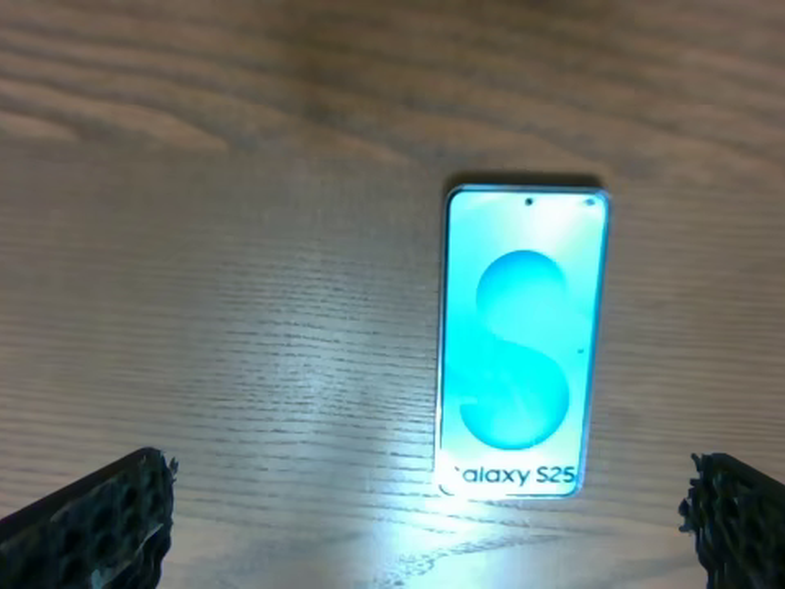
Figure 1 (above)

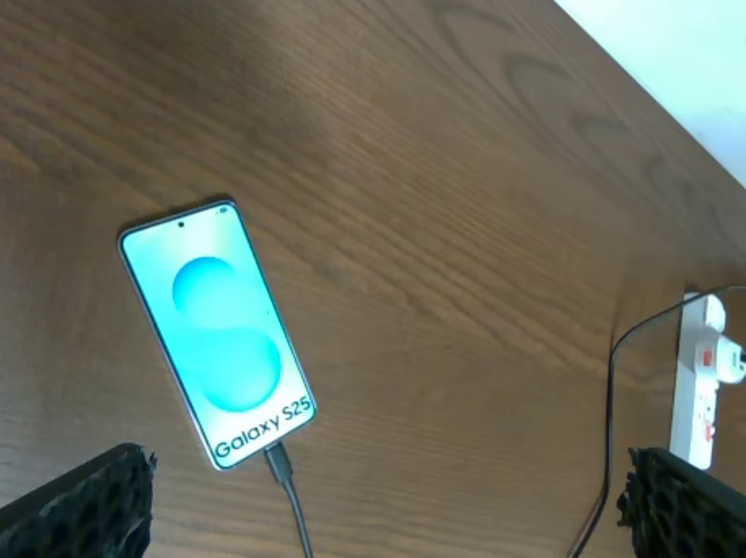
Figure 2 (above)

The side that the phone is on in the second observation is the left.
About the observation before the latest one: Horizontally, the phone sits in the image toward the right.
